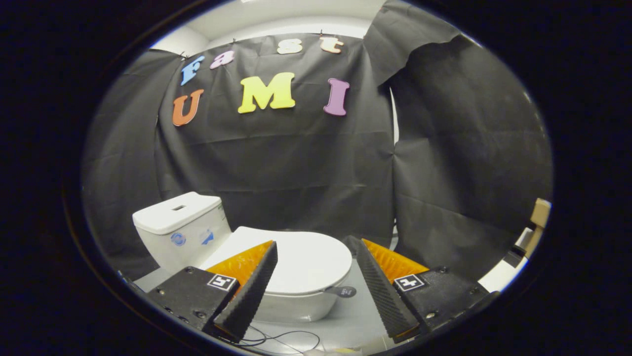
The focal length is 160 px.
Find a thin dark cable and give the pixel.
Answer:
[265, 339]

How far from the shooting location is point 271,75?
844mm

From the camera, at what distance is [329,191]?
3.706 feet

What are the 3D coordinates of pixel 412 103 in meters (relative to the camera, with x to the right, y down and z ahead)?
(0.512, -0.494, 0.671)

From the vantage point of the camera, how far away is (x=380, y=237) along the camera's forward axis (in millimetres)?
1085

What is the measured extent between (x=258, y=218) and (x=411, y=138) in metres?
1.204

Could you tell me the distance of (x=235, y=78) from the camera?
0.810m

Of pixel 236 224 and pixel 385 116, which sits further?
pixel 236 224

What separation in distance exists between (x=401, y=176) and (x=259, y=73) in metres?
1.282

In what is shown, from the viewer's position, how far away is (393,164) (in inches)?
38.67

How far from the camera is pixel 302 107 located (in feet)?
3.120

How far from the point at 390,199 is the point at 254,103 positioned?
1206 millimetres

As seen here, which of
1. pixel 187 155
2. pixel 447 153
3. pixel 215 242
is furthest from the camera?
pixel 187 155

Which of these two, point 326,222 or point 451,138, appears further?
point 326,222

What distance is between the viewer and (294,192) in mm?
1097

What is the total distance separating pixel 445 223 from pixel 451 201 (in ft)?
0.400

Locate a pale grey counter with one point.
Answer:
(345,324)

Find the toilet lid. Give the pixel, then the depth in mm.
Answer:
[306,262], 405 mm

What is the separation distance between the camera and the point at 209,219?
45.4 centimetres

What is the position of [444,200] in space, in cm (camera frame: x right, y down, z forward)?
(56.9, 10.2, 55.8)

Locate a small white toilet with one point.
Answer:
(291,306)

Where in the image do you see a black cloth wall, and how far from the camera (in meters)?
(306,163), 1.059 meters
